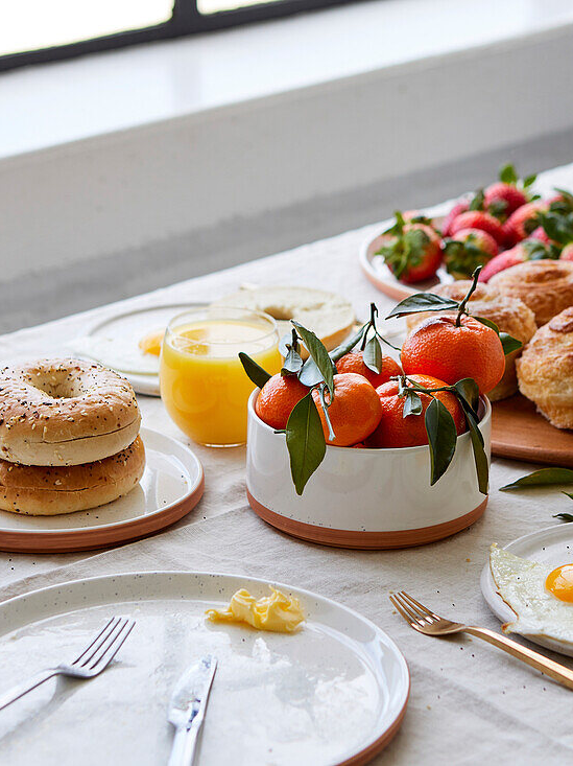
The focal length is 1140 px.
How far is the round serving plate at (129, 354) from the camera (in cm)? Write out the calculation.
Endpoints: (188, 302), (141, 395)
Physical size ~ 13.7 cm
Apparent size = sqrt((188 - 141)**2 + (395 - 302)**2) = 104 px
Depth = focal length * physical size / apparent size = 1140 * 13.7 / 104 = 150.2 cm
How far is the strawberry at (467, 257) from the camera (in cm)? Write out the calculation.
Endpoints: (443, 252), (498, 252)
Physical size ~ 8.1 cm
Apparent size = 498 - 443 = 55 px
Depth = focal length * physical size / apparent size = 1140 * 8.1 / 55 = 167.9 cm
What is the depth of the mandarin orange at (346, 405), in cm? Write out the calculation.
Endpoints: (338, 373), (359, 442)
Physical size ~ 6.5 cm
Apparent size = sqrt((359 - 338)**2 + (442 - 373)**2) = 72 px
Depth = focal length * physical size / apparent size = 1140 * 6.5 / 72 = 102.9 cm
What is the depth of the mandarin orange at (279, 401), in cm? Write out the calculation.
Endpoints: (294, 374), (263, 421)
Physical size ~ 5.3 cm
Apparent size = sqrt((294 - 263)**2 + (421 - 374)**2) = 56 px
Depth = focal length * physical size / apparent size = 1140 * 5.3 / 56 = 107.9 cm
